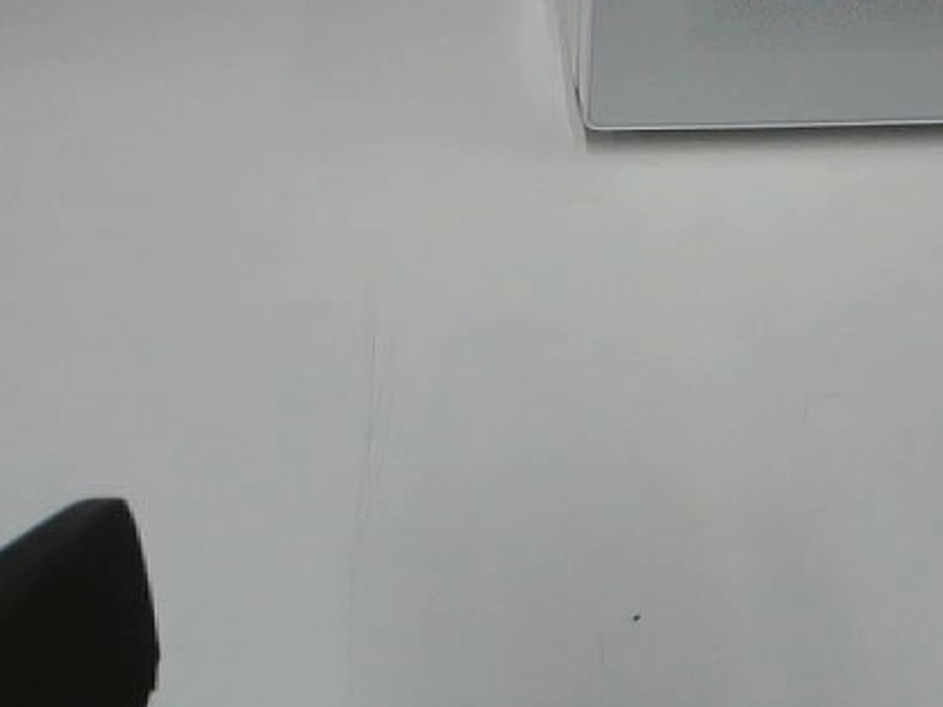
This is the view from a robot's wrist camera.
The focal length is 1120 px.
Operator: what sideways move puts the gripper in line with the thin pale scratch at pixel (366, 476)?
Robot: Left 83 mm.
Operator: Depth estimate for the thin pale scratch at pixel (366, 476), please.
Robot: Approx. 419 mm.
